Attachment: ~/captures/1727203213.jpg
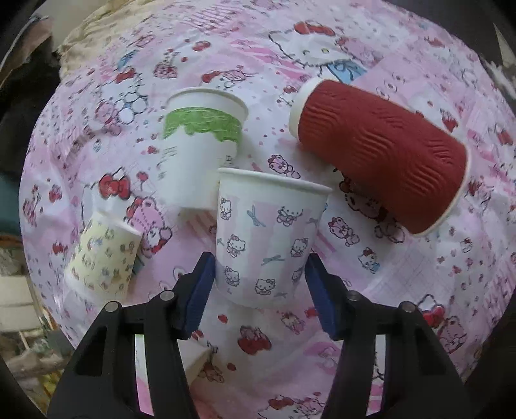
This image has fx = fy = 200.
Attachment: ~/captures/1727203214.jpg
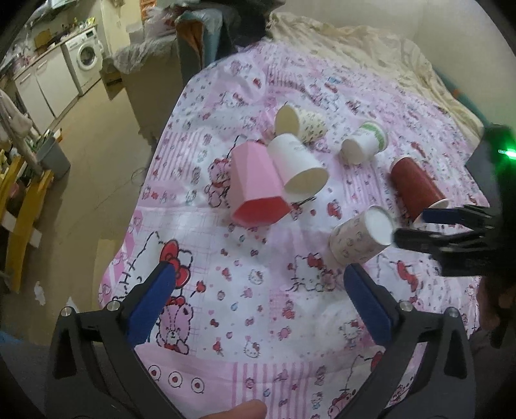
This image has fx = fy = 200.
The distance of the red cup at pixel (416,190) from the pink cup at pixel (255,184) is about 0.284 m.
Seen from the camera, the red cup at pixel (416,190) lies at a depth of 0.266 m.
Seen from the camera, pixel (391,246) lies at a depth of 0.267 m.
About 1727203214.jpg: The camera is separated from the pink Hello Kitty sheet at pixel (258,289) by 0.207 m.
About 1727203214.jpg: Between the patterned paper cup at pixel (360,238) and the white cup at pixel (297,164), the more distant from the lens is the white cup.
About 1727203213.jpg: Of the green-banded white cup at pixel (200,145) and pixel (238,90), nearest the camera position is the green-banded white cup at pixel (200,145).
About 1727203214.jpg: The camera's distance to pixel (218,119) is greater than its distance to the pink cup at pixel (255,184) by 0.118 m.
